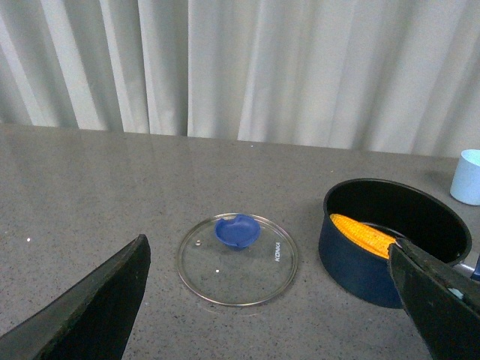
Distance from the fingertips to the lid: 33.1 cm.
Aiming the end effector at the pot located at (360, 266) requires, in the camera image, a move down.
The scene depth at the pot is 34.3 cm.
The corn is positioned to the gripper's right.
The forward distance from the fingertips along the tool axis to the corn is 20.6 cm.
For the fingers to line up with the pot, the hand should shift 13.1 cm right.
